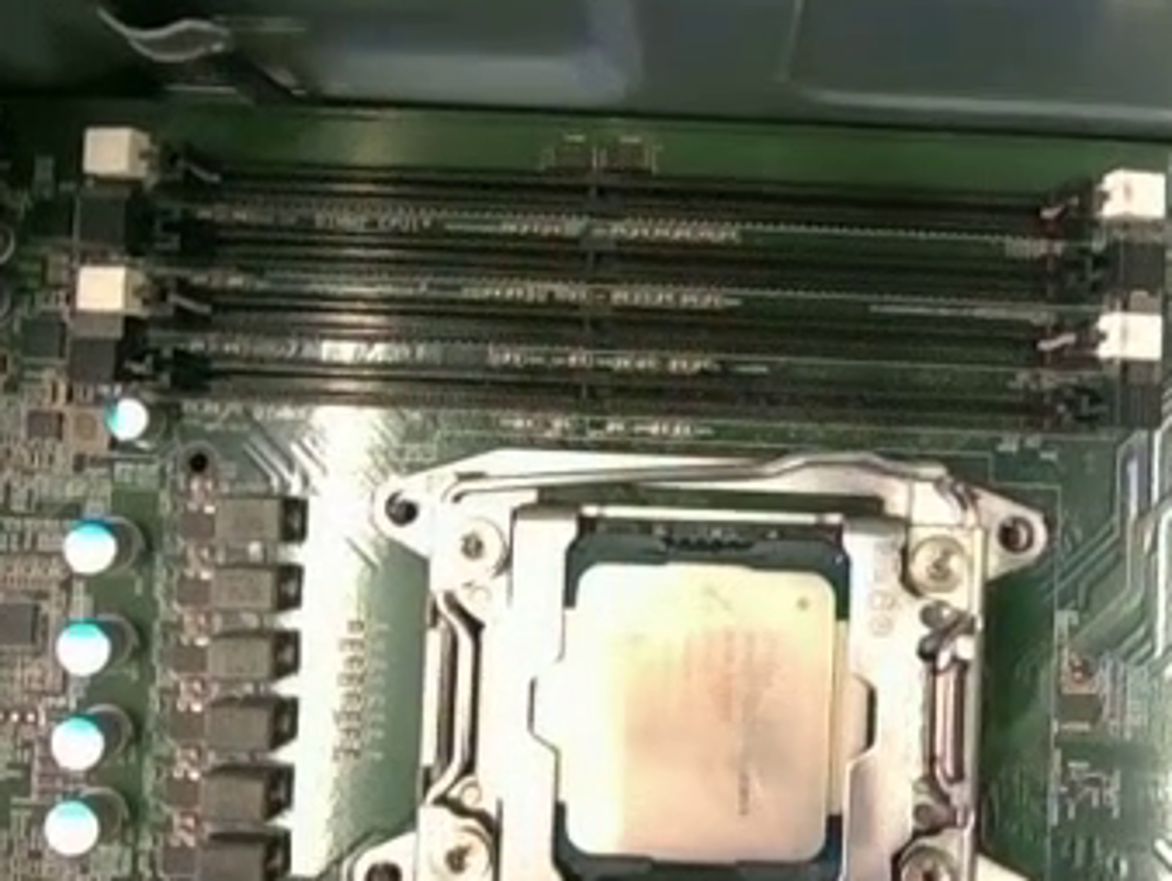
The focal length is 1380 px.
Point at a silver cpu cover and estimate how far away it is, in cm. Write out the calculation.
Location: (702, 702)
Endpoints: (424, 694), (975, 714)
Size in pixels = √((975 - 424)² + (714 - 694)²) = 551 px
Actual size ≈ 8.2 cm
Distance from the camera = focal length · actual size / size in pixels = 1380 · 8.2 / 551 = 20.5 cm
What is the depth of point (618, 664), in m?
0.203
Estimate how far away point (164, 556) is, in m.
0.210
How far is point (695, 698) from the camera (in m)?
0.202
